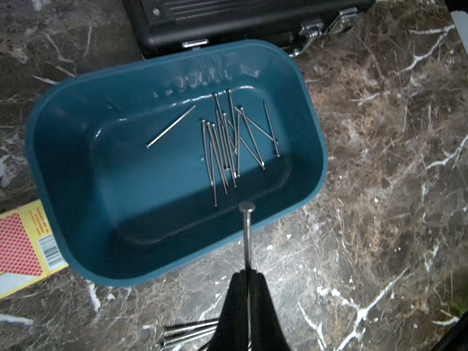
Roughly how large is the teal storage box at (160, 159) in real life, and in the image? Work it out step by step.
Real span ≈ 24.9 cm
Edges: (43, 204), (312, 103)
Span in the image = √((312 − 43)² + (204 − 103)²) = 287 px
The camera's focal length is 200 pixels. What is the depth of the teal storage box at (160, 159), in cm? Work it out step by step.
Distance = focal length × real span / span in the image = 200 × 24.9 / 287 = 17.4 cm
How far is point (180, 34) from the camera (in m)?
0.19
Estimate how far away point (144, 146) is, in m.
0.22
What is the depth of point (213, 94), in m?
0.25
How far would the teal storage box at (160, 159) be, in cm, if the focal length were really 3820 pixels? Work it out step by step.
Distance = focal length × real span / span in the image = 3820 × 24.9 / 287 = 331.4 cm
